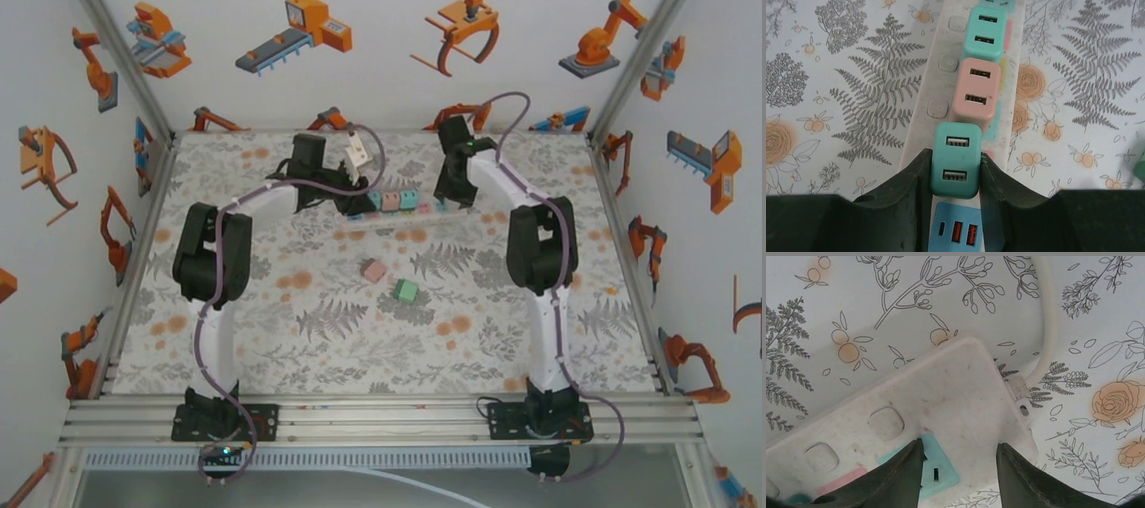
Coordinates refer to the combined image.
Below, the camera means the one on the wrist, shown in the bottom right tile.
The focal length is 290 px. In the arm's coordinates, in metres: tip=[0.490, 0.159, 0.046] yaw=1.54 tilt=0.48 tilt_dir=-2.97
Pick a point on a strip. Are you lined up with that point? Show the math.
Strip: at (946, 398)
Going straight down, the gripper lands at: (961, 438)
Gap right in the picture ≈ -0.008 m
Gap up in the picture ≈ 0.022 m
Picture right, in the arm's axes = (cos(yaw), sin(yaw)) = (cos(1.54), sin(1.54)) = (0.031, 1.000)
Picture up, in the arm's axes = (-sin(yaw), cos(yaw)) = (-1.000, 0.031)
Move = gap right · picture right + gap up · picture up = -0.008 · (0.031, 1.000) + 0.022 · (-1.000, 0.031) = (-0.022, -0.007) m
Target = tip + move = (0.490, 0.159) + (-0.022, -0.007) = (0.468, 0.152) m
Length of the move = √((-0.022)² + (-0.007)²) = 0.023 m
Lined up (within 0.02 m)? 0.023 ≥ 0.02, so no
